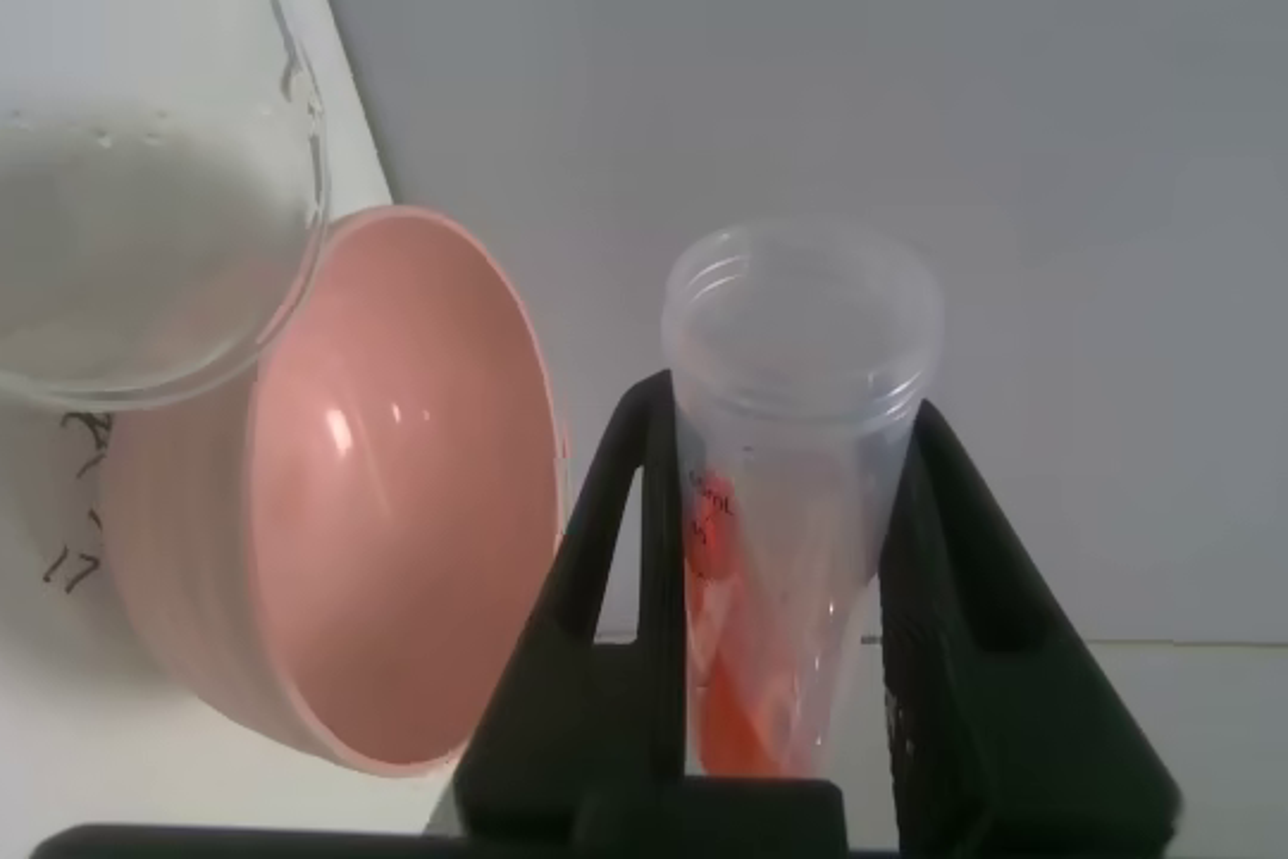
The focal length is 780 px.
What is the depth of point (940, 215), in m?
0.28
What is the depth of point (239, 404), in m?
0.14
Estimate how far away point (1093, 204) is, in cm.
27.2
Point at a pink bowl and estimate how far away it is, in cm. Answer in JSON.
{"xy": [330, 492], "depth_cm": 24.3}
